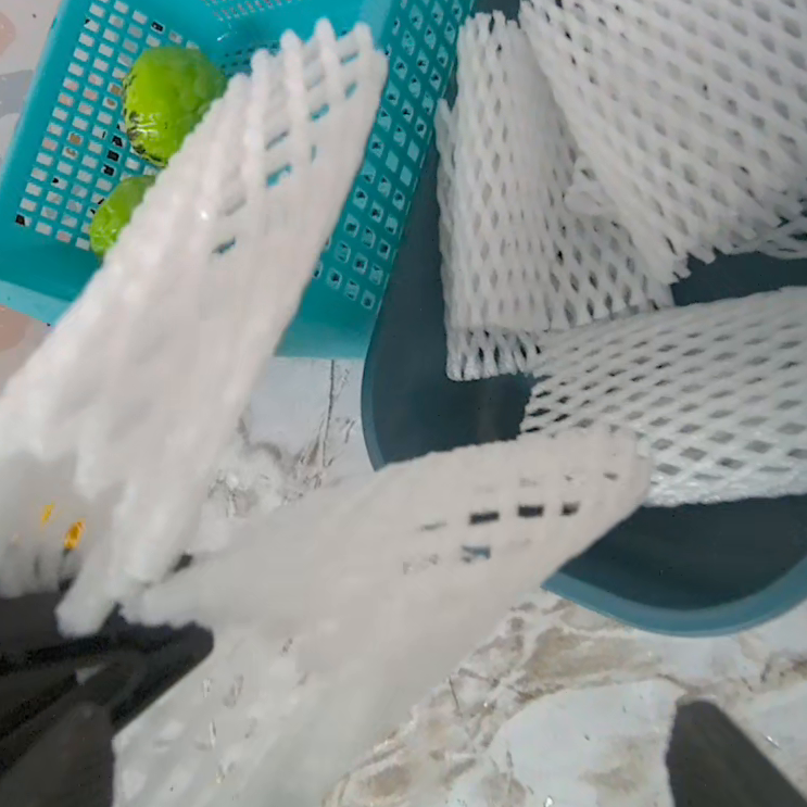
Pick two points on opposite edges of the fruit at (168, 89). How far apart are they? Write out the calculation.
Actual span: about 6.9 cm
Edge pixels: (130, 139), (199, 50)
Span in the image = sqrt((199 - 130)^2 + (139 - 50)^2) = 113 px
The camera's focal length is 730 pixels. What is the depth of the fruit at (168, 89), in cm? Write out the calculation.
Distance from the camera = focal length * actual span / span in the image = 730 * 6.9 / 113 = 44.6 cm
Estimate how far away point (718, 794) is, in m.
0.083
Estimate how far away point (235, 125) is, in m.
0.112
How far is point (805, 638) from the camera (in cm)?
21.4
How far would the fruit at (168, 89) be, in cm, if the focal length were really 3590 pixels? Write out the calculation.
Distance from the camera = focal length * actual span / span in the image = 3590 * 6.9 / 113 = 219.2 cm
